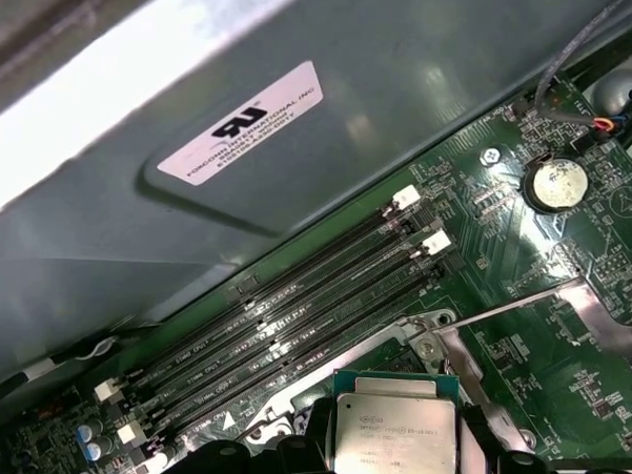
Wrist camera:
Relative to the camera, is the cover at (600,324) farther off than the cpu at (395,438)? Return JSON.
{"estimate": false}

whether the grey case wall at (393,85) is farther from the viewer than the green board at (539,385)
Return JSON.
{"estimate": false}

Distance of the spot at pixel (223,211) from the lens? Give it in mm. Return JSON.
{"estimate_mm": 104}

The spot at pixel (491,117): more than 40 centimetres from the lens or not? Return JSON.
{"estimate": false}

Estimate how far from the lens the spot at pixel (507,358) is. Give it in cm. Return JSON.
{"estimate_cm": 16.6}

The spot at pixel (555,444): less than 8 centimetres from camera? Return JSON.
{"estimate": false}

